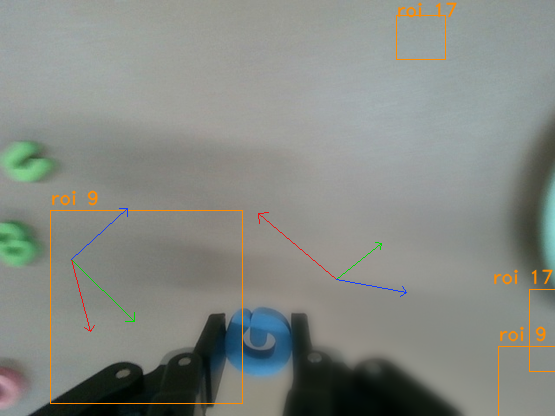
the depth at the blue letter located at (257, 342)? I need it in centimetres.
15.0 centimeters
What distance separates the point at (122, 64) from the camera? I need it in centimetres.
21.8 centimeters
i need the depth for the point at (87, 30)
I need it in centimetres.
21.3 centimeters
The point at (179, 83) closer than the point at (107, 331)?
yes
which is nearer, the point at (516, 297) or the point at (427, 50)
the point at (427, 50)
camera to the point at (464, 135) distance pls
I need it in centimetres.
23.1 centimeters
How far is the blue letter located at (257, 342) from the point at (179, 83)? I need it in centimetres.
17.0 centimeters
